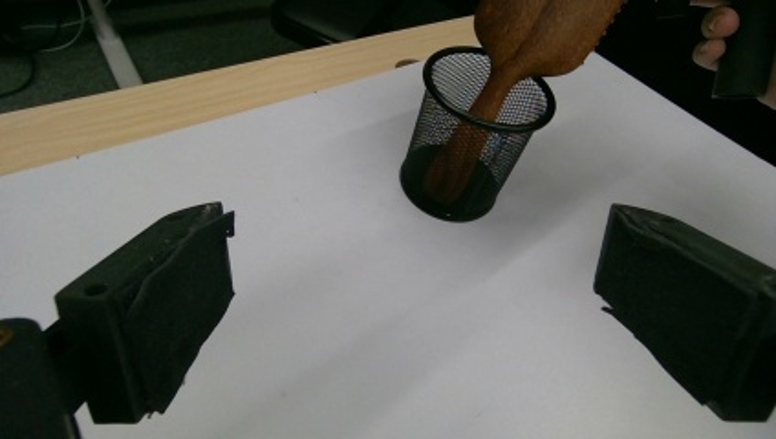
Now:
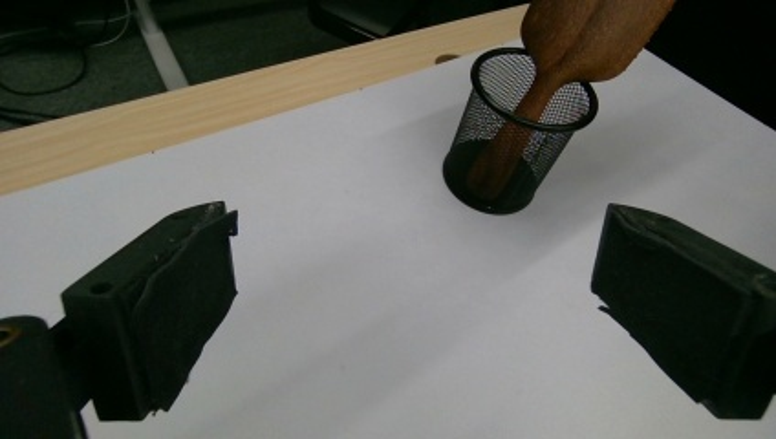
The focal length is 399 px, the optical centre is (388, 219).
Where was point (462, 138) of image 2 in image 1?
[417, 142]
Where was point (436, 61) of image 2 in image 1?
[396, 65]
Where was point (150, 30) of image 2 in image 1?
[107, 36]
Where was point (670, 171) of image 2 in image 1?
[630, 175]
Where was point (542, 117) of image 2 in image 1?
[499, 117]
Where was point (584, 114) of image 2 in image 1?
[541, 114]
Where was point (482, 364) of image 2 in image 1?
[439, 383]
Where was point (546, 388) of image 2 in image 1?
[507, 406]
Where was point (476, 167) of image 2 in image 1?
[432, 171]
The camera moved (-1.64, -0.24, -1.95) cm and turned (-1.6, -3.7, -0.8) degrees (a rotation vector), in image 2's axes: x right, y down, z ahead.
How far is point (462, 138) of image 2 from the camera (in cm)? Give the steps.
Same point in image 1: (417, 142)
Lens distortion: small
Corrected for the turn = (417, 142) rotated by (1.6, 3.7, 0.8) degrees = (444, 130)
Shift in x = 444 - 462 = -18 px
Pixels from centre = 444 - 388 = 56 px
Depth = (focal length * move right - pixels from centre * move ahead) / shift = (399 * (-1.64) - 56 * (-1.95)) / (-18) = (-654.36 - (-109.2)) / (-18) = -545.16 / (-18) = 30.3 cm
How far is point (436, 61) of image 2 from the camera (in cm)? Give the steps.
Same point in image 1: (396, 65)
Lens distortion: small
Corrected for the turn = (396, 65) rotated by (1.6, 3.7, 0.8) degrees = (424, 52)
Shift in x = 424 - 436 = -12 px
Pixels from centre = 424 - 388 = 36 px
Depth = (focal length * move right - pixels from centre * move ahead) / shift = (399 * (-1.64) - 36 * (-1.95)) / (-12) = (-654.36 - (-70.2)) / (-12) = -584.16 / (-12) = 48.7 cm
